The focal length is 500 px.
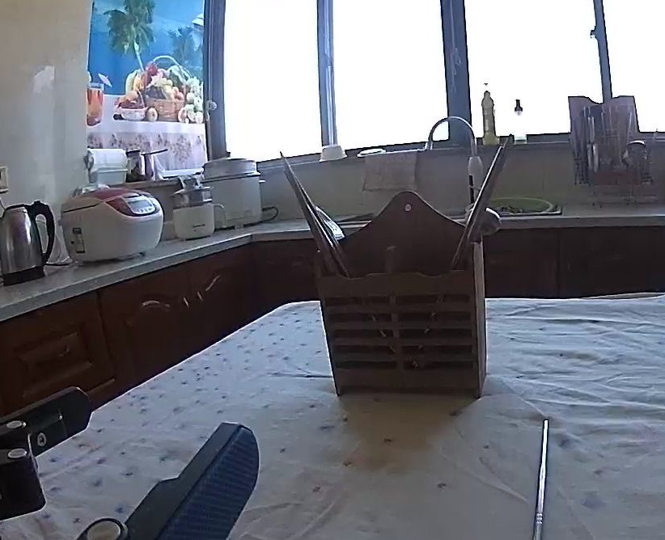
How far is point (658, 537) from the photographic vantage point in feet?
0.64

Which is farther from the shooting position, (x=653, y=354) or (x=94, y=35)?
(x=94, y=35)

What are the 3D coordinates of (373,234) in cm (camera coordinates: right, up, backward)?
(4.0, 3.6, -49.4)

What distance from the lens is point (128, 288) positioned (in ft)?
4.24

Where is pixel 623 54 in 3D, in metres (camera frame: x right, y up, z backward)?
(1.197, 0.964, -1.740)

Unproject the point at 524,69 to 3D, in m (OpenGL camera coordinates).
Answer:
(0.802, 0.900, -1.950)

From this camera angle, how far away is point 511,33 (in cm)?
194.9

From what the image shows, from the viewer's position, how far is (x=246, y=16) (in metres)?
2.52

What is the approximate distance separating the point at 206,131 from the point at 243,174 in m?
0.66

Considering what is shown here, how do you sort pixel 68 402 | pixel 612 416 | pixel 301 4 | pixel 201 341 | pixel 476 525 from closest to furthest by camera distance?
1. pixel 68 402
2. pixel 476 525
3. pixel 612 416
4. pixel 201 341
5. pixel 301 4

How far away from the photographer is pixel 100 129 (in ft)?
6.36

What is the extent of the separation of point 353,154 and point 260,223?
0.54 meters

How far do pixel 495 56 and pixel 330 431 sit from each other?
2061 mm

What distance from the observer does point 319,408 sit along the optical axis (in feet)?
1.45

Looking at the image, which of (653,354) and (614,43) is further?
(614,43)

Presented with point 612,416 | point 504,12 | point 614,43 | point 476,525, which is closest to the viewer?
point 476,525

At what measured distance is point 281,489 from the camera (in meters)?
0.32

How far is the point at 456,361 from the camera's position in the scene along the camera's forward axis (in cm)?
42.7

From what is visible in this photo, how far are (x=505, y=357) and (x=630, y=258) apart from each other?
1.02 metres

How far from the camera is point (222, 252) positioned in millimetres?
1681

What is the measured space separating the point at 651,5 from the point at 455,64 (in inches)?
37.41

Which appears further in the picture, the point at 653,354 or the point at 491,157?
the point at 491,157

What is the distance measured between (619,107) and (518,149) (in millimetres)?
449
